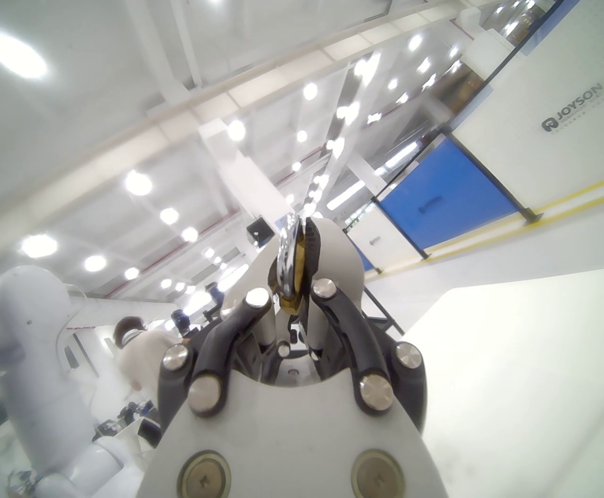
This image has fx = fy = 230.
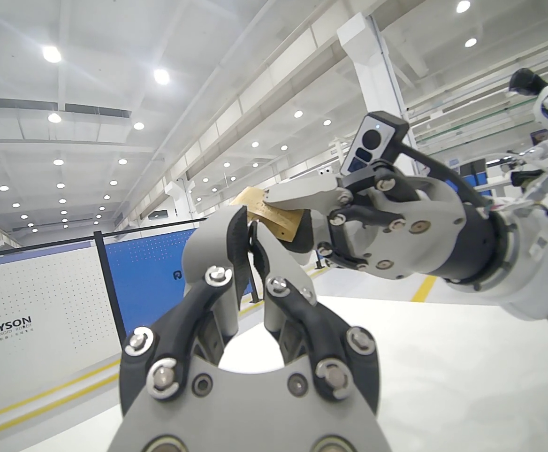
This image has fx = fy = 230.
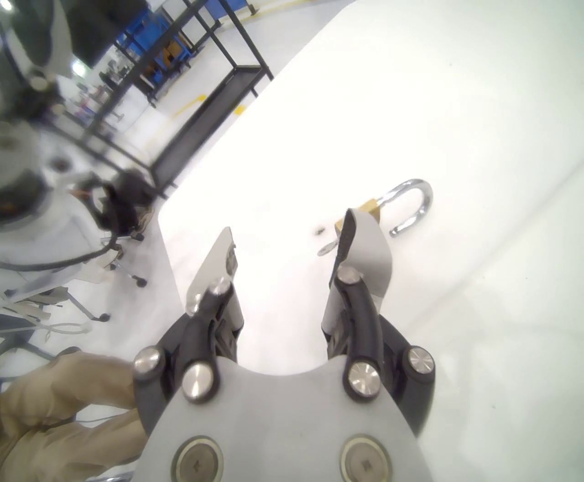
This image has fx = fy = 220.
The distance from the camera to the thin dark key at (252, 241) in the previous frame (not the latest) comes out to 0.13 m.
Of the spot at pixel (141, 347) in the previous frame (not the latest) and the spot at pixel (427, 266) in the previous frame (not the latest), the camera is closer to the spot at pixel (141, 347) in the previous frame (not the latest).
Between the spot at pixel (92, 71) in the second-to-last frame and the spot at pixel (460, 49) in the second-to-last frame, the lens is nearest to the spot at pixel (92, 71) in the second-to-last frame.
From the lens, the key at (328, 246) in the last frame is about 0.20 m away.
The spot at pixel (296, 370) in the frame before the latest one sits 0.07 m from the camera.
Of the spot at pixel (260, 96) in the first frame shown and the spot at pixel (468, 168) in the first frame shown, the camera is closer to the spot at pixel (468, 168) in the first frame shown.
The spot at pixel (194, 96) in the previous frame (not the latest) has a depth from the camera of 4.45 m.
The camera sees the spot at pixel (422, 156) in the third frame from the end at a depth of 2.29 m.
